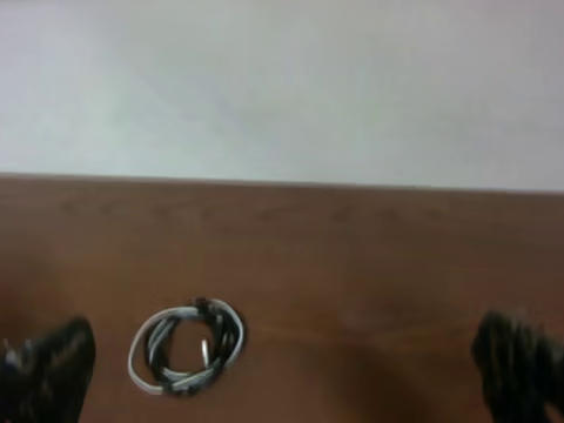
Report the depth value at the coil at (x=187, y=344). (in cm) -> 49.8
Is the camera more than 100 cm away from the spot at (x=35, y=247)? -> no
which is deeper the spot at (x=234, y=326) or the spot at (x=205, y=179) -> spot at (x=205, y=179)
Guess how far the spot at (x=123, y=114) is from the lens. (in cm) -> 71.8
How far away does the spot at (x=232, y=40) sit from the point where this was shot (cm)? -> 61.3
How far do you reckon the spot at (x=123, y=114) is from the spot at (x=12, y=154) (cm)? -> 30.7
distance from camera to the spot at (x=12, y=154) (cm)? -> 81.4
